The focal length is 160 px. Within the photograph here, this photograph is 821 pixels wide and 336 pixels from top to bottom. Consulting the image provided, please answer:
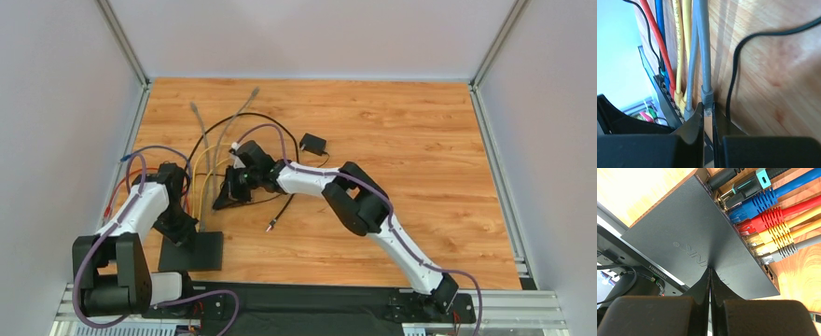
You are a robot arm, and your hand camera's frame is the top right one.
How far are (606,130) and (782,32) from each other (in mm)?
203

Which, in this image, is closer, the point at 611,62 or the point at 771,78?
the point at 771,78

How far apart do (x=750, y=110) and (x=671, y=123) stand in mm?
198

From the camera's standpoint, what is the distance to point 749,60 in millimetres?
86

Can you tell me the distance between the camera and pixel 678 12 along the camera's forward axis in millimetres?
128

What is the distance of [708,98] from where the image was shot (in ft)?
0.43

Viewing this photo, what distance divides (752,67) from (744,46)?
1.2cm

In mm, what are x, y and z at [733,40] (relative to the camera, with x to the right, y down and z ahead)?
(14, -25, 92)

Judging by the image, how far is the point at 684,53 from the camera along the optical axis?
0.15 metres

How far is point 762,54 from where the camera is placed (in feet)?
0.25

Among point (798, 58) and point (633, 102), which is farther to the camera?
point (633, 102)

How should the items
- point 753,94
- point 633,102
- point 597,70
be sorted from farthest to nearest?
point 633,102
point 597,70
point 753,94

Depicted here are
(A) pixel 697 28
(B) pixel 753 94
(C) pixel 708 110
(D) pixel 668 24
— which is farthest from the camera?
(D) pixel 668 24

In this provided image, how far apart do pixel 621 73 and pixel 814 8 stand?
1.854 ft

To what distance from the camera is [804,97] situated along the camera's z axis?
6.5cm

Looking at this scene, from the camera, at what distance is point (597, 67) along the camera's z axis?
17.98 inches

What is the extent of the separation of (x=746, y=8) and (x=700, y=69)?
81 mm

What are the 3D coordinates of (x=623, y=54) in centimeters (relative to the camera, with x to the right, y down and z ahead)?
(-25.0, -8.6, 47.0)

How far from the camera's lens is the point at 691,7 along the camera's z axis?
117 mm

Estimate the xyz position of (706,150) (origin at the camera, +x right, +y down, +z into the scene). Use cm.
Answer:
(-0.3, 7.8, 18.9)

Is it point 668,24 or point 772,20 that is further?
point 668,24

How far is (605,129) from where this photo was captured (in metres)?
0.18

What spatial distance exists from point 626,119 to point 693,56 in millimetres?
137
